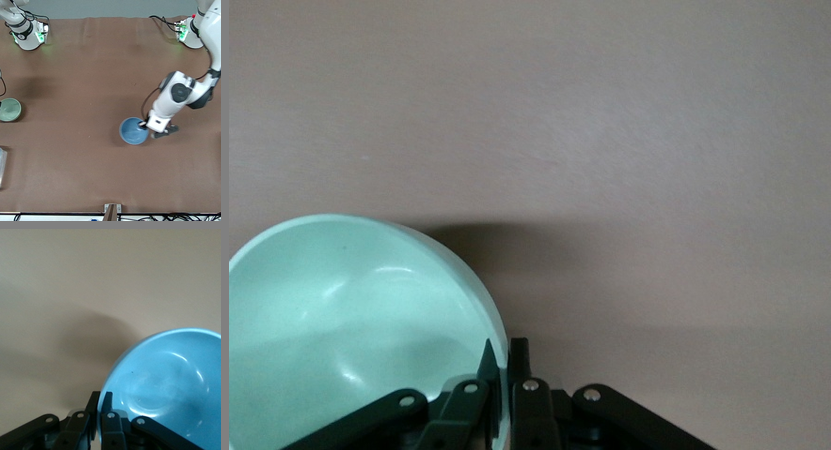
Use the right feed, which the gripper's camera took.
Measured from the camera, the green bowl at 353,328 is 18 cm away.
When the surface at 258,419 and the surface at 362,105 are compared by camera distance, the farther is the surface at 362,105.
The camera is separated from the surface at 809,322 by 19 cm.
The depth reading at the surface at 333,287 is 18 cm.
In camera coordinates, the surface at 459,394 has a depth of 11 cm.
